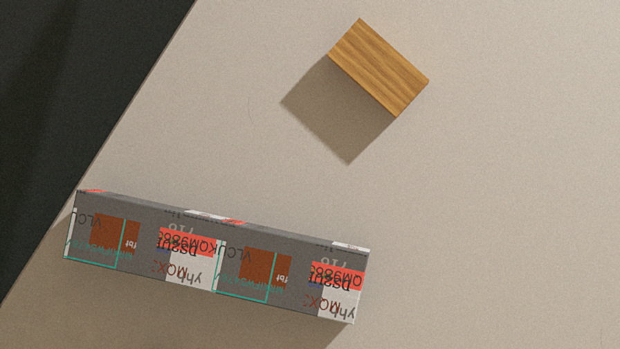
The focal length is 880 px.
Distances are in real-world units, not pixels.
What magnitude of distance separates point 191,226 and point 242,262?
0.132ft

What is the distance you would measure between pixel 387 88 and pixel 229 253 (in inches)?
5.81

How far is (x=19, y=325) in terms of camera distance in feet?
2.024

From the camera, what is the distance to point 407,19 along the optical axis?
23.37 inches

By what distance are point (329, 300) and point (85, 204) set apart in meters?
0.169

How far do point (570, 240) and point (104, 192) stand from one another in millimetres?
314

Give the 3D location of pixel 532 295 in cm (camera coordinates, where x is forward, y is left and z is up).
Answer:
(58.4, -14.8, -8.0)

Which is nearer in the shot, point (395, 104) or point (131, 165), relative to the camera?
point (395, 104)

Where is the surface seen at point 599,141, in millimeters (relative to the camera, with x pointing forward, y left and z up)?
(581, -191, 22)

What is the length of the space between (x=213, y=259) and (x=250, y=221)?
51 mm

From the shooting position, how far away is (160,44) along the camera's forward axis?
1.262m

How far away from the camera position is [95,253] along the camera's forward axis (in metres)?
0.569

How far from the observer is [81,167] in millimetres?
1267

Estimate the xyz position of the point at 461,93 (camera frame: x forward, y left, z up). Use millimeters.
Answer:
(590, -102, 54)

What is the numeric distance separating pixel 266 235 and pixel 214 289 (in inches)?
1.89

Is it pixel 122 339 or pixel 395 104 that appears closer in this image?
pixel 395 104

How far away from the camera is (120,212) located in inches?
22.34

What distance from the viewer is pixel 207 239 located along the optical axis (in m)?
0.562

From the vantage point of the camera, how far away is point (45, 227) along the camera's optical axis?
1282 millimetres

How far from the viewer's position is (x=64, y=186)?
4.099 ft
